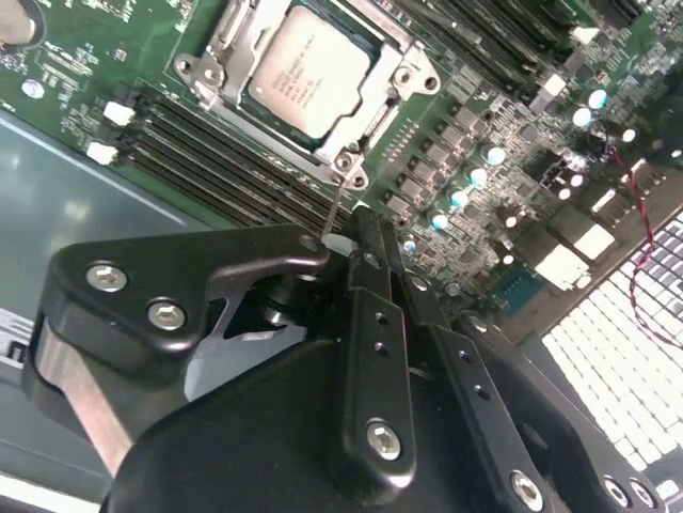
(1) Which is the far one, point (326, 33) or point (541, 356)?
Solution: point (541, 356)
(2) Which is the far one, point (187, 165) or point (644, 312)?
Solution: point (187, 165)
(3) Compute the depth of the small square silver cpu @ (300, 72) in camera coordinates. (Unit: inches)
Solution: 7.2 inches
